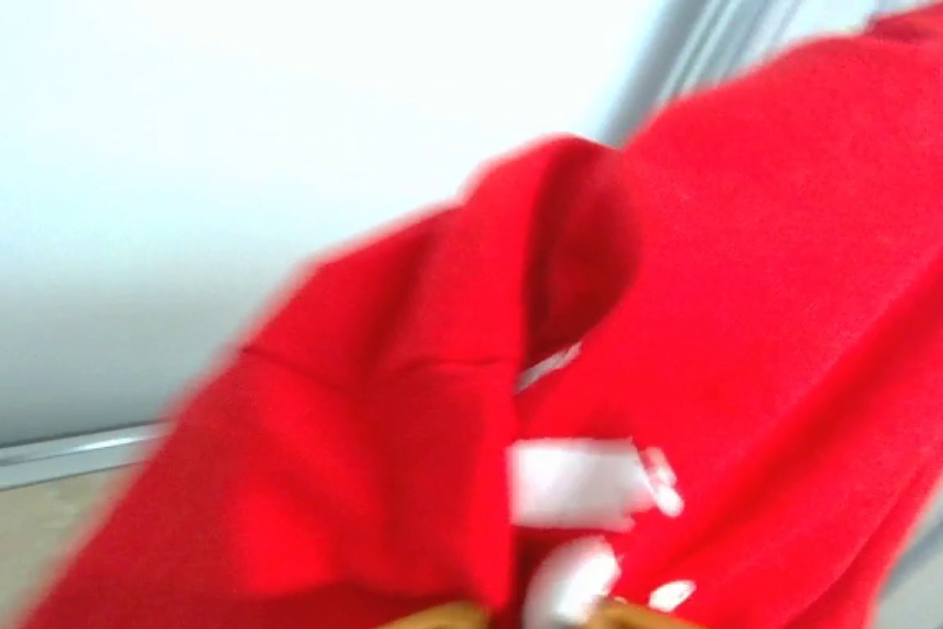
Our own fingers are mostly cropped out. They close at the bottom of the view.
Distance from the jaw tips to the red cloth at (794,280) along the approach axis?
=> 1.2 inches
Going by the picture from the wrist, should the gripper shift up or shift down to point at the red cloth?
=> Up
How far do the fingertips need to slide left or right to match up with the red cloth?
=> Right by 1.7 inches
